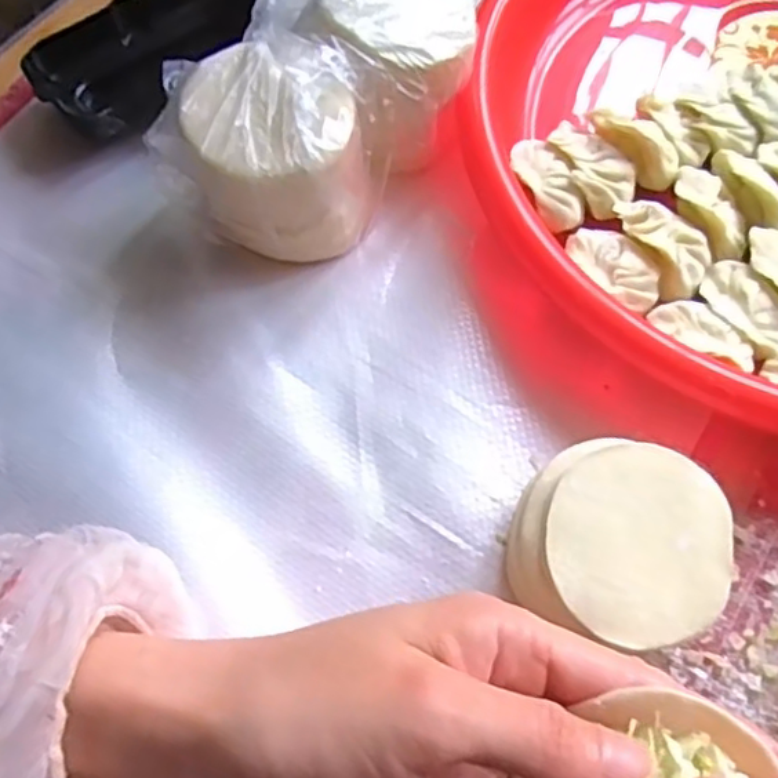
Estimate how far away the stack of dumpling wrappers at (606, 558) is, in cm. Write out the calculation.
Edge pixels: (505, 545), (733, 545)
Physical size ~ 7.4 cm
Size in pixels = 733 - 505 = 228 px
Focal length ~ 780 px
Distance from the camera = focal length * physical size / size in pixels = 780 * 7.4 / 228 = 25.3 cm
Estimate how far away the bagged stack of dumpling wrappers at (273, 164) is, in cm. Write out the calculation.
Edge pixels: (147, 144), (363, 144)
Physical size ~ 8.4 cm
Size in pixels = 363 - 147 = 216 px
Distance from the camera = focal length * physical size / size in pixels = 780 * 8.4 / 216 = 30.3 cm
